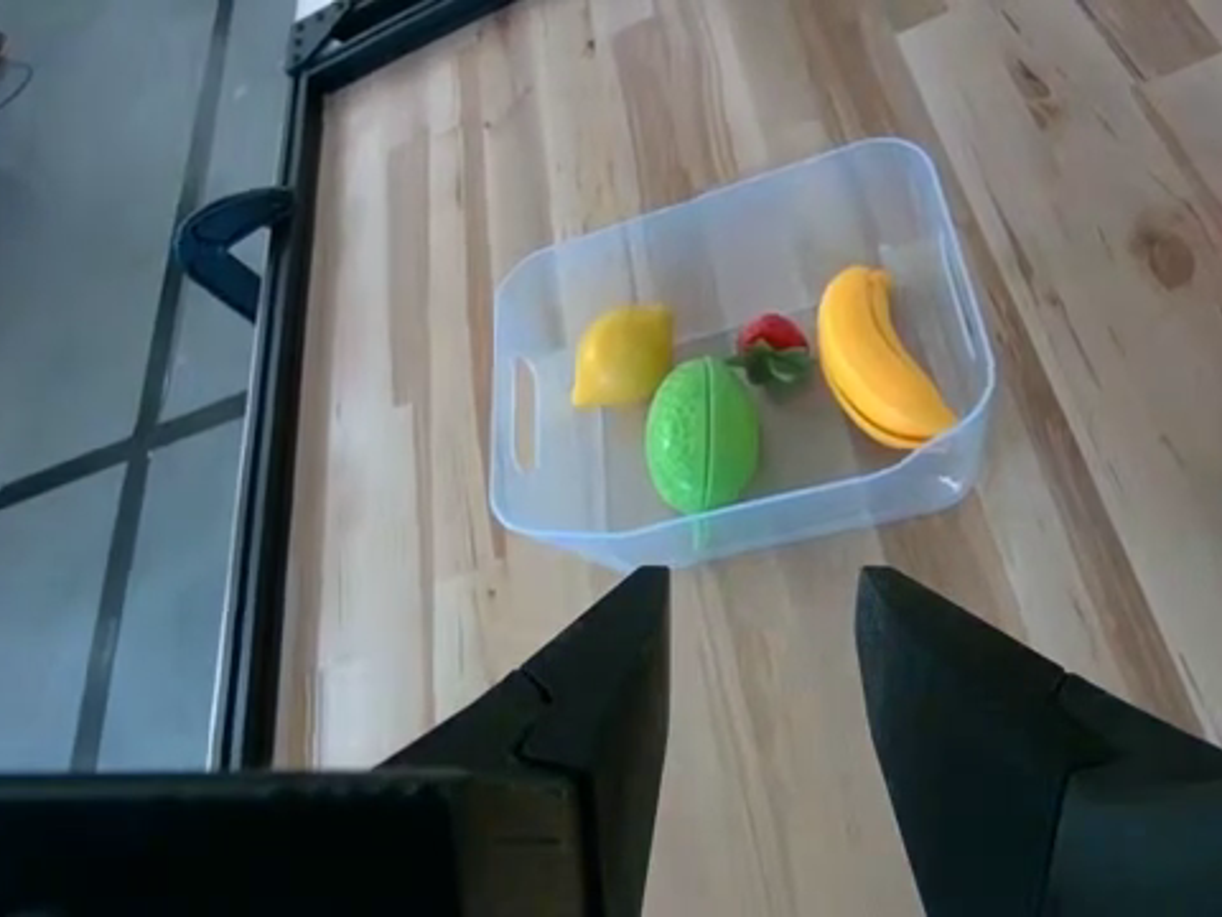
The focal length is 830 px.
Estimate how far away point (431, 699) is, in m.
0.385
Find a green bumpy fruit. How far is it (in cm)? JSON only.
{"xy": [701, 416], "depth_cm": 34.5}
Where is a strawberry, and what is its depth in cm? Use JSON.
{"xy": [775, 347], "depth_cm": 38.5}
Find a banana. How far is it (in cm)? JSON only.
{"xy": [892, 403], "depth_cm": 32.9}
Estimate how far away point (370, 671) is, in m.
0.403
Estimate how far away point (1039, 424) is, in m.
0.337
